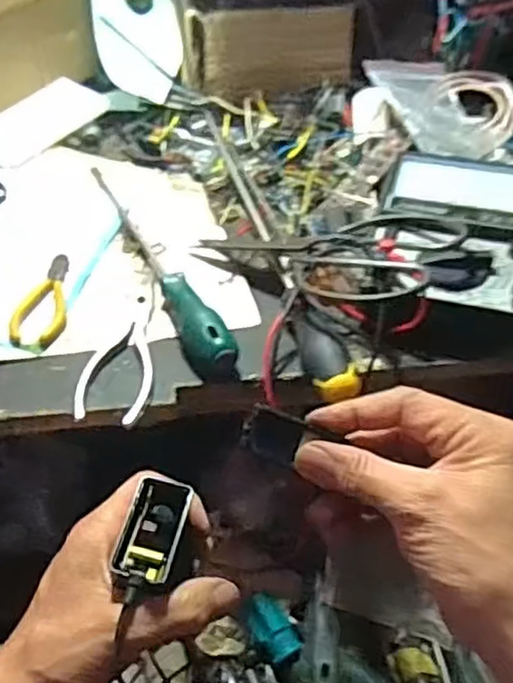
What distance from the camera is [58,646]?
12.40 inches

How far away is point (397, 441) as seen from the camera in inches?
14.55

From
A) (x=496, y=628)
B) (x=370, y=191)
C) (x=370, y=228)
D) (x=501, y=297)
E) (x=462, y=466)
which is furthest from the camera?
(x=370, y=191)

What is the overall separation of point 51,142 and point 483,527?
538 mm

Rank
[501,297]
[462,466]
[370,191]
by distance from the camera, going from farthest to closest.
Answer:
[370,191] > [501,297] > [462,466]

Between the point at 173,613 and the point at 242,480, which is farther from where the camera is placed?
the point at 242,480

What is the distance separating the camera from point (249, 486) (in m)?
0.565

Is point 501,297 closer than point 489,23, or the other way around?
point 501,297

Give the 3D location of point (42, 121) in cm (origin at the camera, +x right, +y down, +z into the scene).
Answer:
(-21.1, -21.5, 67.7)

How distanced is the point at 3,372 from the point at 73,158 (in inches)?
10.89

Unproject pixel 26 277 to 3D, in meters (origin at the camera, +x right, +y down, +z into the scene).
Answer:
(-0.174, -0.048, 0.517)

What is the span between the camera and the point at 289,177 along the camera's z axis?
2.060ft

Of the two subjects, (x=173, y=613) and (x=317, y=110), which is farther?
(x=317, y=110)

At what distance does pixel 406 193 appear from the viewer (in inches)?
21.57

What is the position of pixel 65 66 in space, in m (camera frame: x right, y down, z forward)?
(-0.199, -0.284, 0.721)

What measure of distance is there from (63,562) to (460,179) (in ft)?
1.317

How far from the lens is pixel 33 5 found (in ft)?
2.152

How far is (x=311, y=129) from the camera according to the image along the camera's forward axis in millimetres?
646

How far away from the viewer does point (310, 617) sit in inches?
19.40

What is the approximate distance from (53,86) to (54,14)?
0.216 feet

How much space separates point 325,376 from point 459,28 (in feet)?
1.267

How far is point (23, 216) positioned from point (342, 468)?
0.372m

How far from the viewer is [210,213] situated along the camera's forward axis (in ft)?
1.949
